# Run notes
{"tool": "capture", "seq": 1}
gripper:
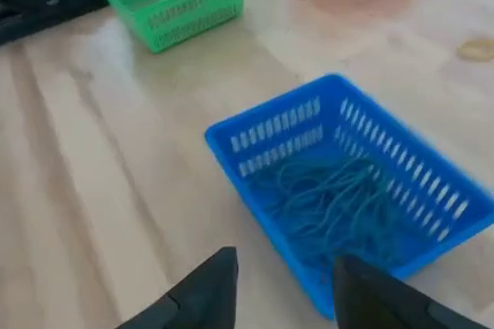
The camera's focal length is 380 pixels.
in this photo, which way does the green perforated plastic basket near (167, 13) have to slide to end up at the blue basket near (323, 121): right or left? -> Right.
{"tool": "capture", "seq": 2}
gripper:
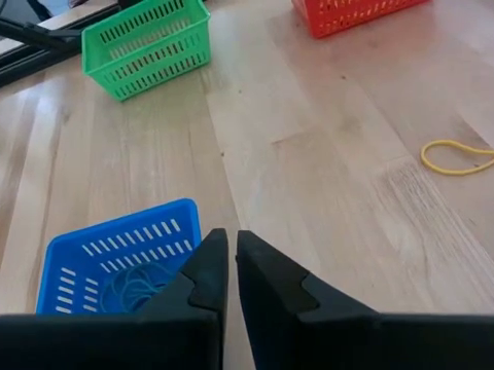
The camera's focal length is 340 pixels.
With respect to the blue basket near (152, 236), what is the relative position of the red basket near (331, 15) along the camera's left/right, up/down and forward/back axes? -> 0.167 meters to the right, then 0.209 meters up, then 0.095 meters forward.
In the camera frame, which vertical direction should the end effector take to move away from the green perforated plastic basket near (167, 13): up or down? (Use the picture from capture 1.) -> Down.
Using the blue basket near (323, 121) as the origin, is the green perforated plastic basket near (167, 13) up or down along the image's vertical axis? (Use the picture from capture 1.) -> Up.
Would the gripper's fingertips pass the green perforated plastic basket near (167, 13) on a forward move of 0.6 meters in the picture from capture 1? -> Yes.
